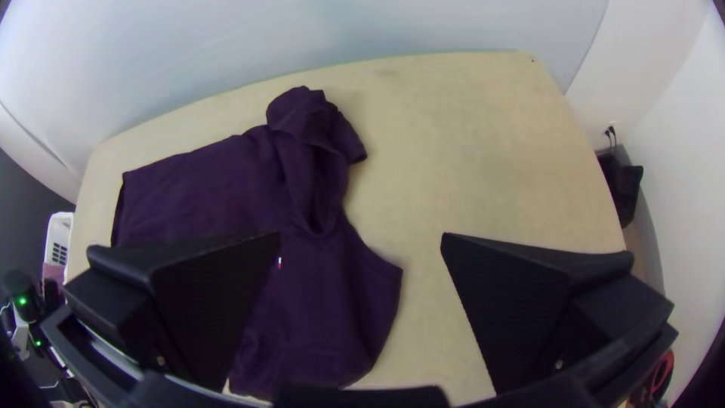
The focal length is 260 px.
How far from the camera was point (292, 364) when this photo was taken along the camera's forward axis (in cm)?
20.8

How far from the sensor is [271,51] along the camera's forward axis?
0.424 meters

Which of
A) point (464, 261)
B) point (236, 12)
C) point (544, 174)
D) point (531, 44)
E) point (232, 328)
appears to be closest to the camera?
point (232, 328)

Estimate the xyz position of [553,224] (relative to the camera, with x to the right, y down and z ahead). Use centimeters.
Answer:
(23.9, 6.4, 25.8)

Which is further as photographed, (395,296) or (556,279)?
(395,296)

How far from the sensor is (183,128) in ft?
1.354

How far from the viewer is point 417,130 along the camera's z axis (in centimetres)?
34.1

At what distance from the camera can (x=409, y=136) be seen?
0.338 metres

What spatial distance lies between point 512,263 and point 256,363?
11.06 inches

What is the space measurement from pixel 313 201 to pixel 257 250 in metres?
0.200

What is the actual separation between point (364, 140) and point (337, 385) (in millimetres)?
299

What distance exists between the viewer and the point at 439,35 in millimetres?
435

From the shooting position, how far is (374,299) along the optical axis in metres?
0.243

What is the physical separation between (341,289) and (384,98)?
269 mm

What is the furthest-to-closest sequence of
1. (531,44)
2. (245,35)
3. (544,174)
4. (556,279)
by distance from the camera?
1. (531,44)
2. (245,35)
3. (544,174)
4. (556,279)

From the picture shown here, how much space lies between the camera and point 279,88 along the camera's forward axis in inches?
16.39

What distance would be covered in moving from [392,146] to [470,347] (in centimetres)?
26.3

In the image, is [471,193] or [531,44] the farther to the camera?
[531,44]

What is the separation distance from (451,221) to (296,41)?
1.279 ft

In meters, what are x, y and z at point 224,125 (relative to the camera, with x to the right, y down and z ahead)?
(-0.237, -0.082, 0.396)

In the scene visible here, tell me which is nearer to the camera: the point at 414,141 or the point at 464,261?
the point at 464,261

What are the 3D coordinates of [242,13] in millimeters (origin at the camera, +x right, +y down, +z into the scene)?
(-204, -268, 342)

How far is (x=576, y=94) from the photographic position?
1.990ft
